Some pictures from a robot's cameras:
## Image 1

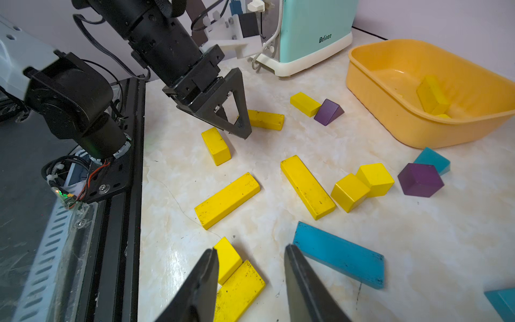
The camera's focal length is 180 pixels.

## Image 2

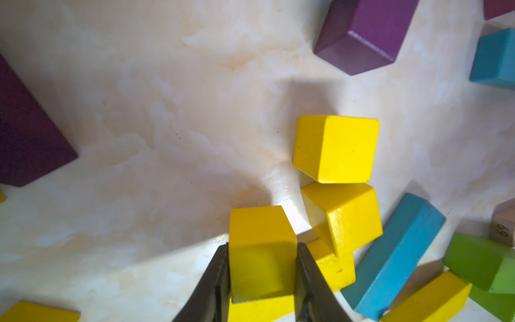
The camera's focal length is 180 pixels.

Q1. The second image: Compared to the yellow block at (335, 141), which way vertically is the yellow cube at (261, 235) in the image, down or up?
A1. Down

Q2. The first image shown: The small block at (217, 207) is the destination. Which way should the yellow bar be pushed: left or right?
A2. Left

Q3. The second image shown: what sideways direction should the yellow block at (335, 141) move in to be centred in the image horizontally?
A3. Left

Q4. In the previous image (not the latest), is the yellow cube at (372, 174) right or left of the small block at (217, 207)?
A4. Right

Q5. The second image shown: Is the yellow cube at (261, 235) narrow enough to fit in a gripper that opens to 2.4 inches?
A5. Yes

